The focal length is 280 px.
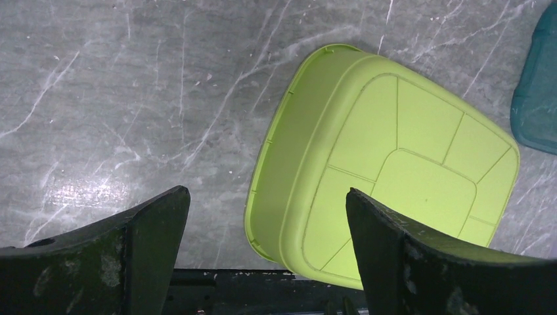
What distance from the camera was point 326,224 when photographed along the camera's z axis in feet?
0.904

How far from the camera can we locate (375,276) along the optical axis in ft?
0.341

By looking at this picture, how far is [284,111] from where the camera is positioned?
316mm

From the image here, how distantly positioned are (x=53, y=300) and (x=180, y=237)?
2.96 inches

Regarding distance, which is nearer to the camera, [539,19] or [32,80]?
[32,80]

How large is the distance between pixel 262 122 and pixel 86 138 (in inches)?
6.65

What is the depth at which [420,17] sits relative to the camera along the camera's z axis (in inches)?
14.19

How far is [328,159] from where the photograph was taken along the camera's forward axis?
0.854 ft

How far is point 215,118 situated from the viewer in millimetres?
294

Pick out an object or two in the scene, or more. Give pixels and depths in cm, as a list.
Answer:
- container (394, 170): 29.4 cm

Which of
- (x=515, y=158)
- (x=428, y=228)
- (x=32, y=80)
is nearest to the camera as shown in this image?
(x=428, y=228)

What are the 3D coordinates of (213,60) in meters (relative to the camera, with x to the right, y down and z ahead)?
(-0.064, -0.099, 0.281)

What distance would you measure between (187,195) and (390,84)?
21.5 cm

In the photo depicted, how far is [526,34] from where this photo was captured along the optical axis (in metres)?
0.442

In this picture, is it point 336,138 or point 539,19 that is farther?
point 539,19

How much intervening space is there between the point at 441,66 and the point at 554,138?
33.9 cm

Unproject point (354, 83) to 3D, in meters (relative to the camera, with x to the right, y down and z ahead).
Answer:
(0.069, -0.069, 0.257)

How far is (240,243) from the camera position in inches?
13.21
